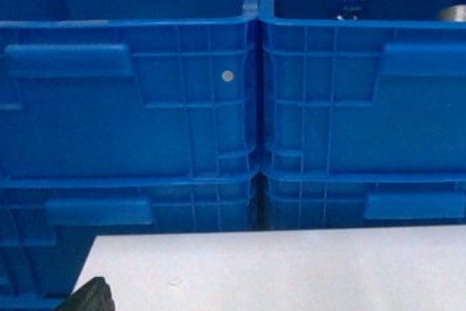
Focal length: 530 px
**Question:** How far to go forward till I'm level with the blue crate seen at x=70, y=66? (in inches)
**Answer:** 13.9 inches

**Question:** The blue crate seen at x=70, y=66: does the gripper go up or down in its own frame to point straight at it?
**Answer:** down

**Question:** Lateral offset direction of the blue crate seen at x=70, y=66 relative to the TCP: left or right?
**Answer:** left

